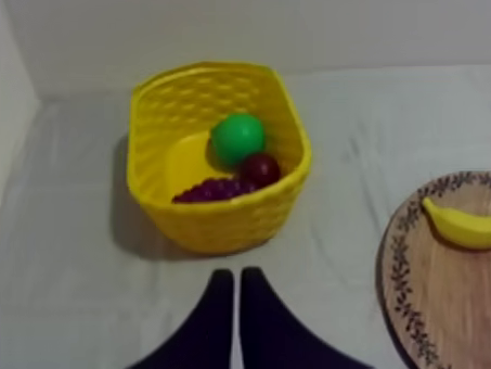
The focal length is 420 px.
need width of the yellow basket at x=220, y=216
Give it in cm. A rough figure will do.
~19 cm

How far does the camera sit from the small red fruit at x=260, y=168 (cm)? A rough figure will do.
~50 cm

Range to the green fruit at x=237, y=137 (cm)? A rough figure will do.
~52 cm

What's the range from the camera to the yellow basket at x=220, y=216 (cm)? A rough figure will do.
~38 cm

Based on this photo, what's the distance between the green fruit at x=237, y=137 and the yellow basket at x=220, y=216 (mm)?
~161 mm

